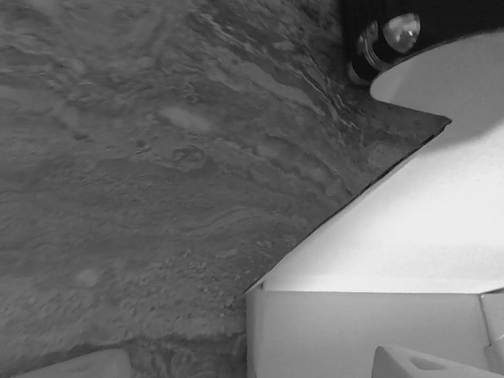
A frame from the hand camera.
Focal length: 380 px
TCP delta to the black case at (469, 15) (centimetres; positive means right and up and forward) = [+14.4, +9.4, +21.3]
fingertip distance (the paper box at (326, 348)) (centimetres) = 16.4
